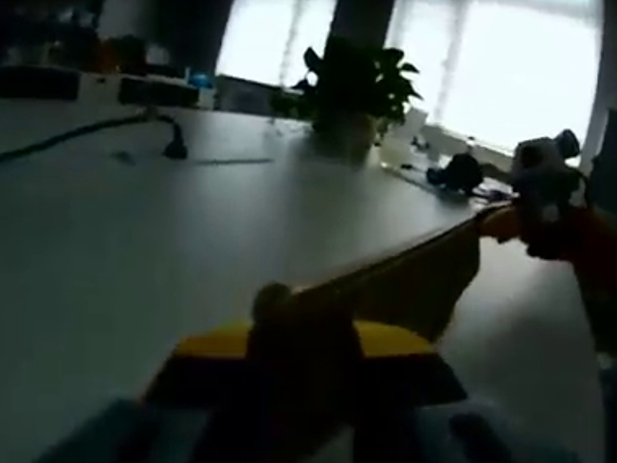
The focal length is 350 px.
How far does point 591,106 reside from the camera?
5.174 ft

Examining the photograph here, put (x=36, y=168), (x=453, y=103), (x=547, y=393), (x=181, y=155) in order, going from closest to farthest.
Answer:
(x=547, y=393) < (x=36, y=168) < (x=181, y=155) < (x=453, y=103)

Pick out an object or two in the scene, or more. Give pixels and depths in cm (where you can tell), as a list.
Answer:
- pale tabletop [36,251]: 18.5 cm
- black cable [20,149]
- potted plant [354,88]: 95.8 cm

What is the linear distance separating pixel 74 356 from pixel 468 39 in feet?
8.982

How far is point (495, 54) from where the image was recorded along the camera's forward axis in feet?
6.370

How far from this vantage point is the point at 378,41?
251.7cm

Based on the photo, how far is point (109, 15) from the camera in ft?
10.766

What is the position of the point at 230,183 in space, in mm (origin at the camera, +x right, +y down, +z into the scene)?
(-106, -63, 450)

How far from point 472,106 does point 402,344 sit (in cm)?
253.3

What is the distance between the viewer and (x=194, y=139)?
650 mm

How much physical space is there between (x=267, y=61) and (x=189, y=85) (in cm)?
97.8

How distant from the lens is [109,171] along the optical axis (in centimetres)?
36.3

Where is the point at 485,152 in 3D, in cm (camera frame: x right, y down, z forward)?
(127.4, -52.2, 216.0)

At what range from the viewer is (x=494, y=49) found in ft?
6.361

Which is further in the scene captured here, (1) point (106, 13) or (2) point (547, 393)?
(1) point (106, 13)

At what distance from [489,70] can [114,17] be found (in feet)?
14.706

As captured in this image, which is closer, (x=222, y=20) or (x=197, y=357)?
(x=197, y=357)

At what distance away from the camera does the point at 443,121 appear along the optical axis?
2337mm
